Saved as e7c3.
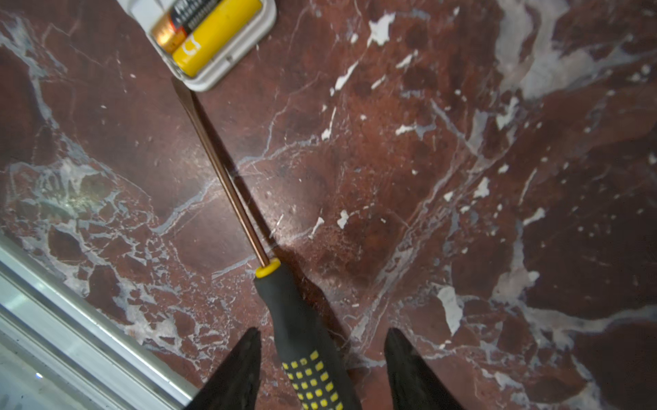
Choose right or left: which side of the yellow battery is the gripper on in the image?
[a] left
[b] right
[b] right
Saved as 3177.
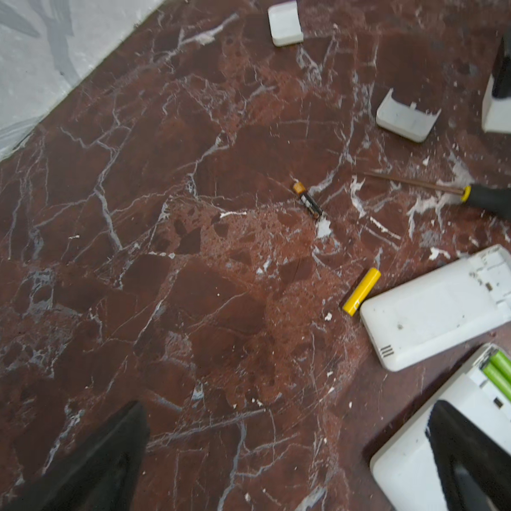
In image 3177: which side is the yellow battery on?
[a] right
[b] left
[a] right
